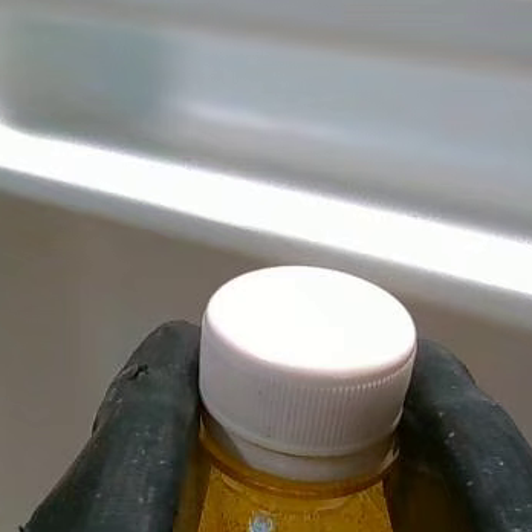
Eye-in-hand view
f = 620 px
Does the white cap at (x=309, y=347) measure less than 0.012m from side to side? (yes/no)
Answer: No.
